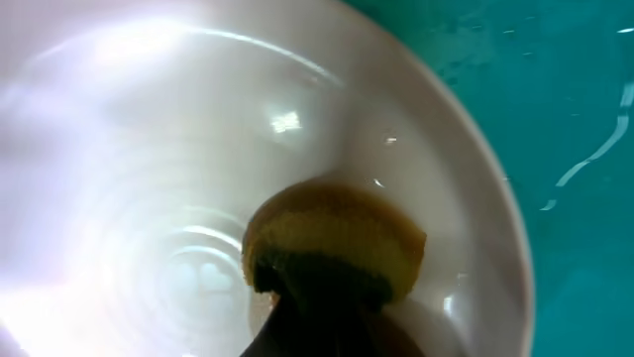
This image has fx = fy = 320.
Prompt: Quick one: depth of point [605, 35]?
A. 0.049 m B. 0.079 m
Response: B.

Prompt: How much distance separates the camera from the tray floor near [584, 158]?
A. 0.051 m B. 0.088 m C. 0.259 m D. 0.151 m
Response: B.

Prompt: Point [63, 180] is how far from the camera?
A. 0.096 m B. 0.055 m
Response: A.

